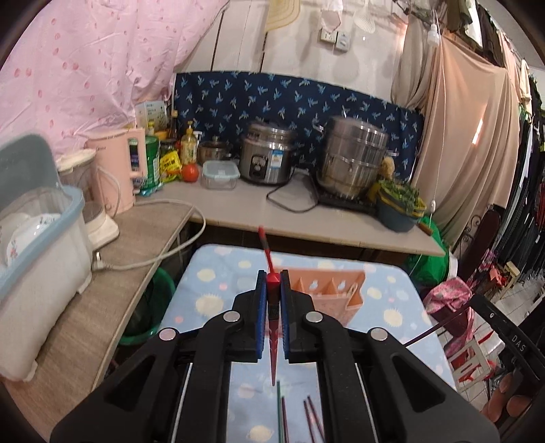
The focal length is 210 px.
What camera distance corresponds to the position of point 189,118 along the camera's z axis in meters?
1.019

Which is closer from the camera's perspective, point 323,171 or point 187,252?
point 187,252

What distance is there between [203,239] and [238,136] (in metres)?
0.633

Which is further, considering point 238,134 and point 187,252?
point 238,134

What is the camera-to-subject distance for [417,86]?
0.804 meters

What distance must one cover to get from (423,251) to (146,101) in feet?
4.724

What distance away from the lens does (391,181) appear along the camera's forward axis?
819mm

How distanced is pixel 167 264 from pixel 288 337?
0.752 metres

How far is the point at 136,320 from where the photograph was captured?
1.556 ft

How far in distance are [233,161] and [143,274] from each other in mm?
794

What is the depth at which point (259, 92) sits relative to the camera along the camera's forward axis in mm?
930

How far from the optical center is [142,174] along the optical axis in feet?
1.762

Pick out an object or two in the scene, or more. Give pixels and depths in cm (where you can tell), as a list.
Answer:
- pink utensil holder (323, 289): 39.1 cm
- red chopstick (268, 262)

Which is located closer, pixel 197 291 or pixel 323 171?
pixel 197 291

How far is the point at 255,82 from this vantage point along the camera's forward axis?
90.0 centimetres

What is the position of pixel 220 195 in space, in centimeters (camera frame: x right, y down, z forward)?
(-19.9, -9.8, 77.7)

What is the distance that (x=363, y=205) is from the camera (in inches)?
32.99

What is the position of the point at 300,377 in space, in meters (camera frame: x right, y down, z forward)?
(0.051, 0.287, 0.305)
